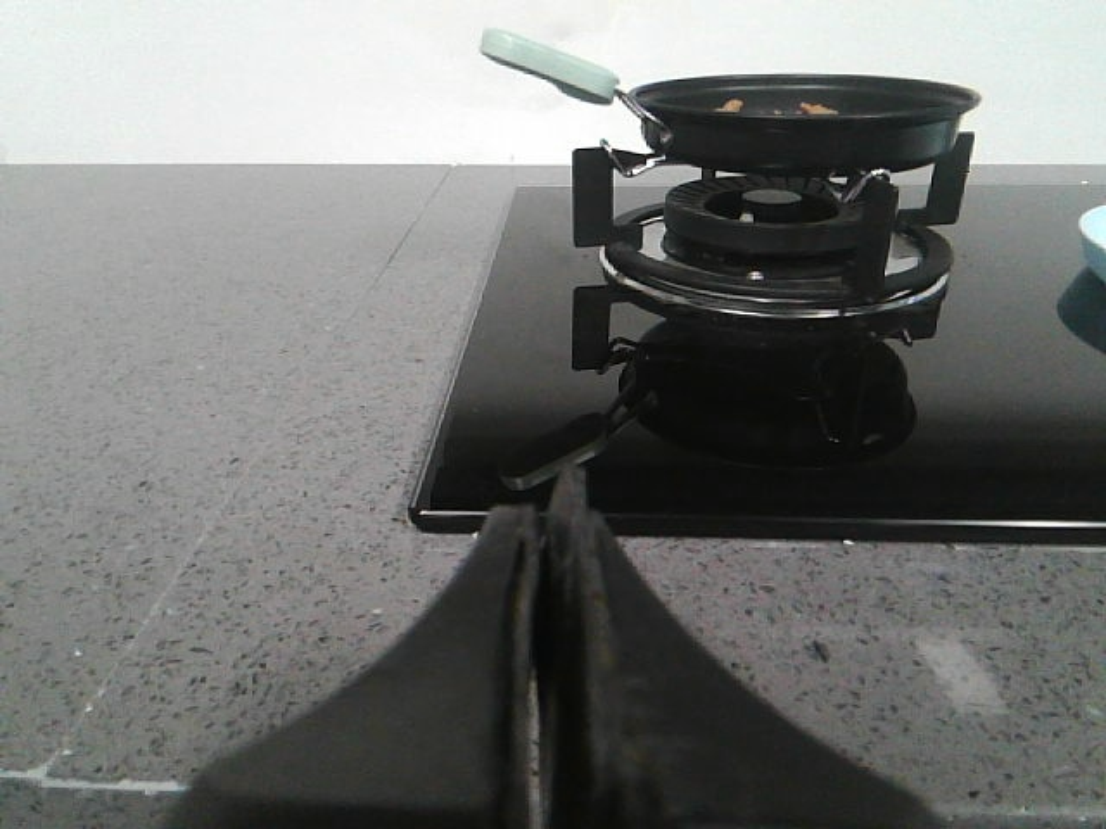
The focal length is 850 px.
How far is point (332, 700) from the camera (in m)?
0.070
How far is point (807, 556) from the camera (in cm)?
23.9
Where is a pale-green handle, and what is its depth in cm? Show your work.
Position in the image: (578, 76)
Edges: (483, 39), (614, 92)
Apparent span = √((614 - 483)² + (92 - 39)²) = 141 px
Real span ≈ 6.1 cm
Distance = focal length × real span / apparent span = 850 × 6.1 / 141 = 36.8 cm
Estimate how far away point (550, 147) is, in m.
0.704
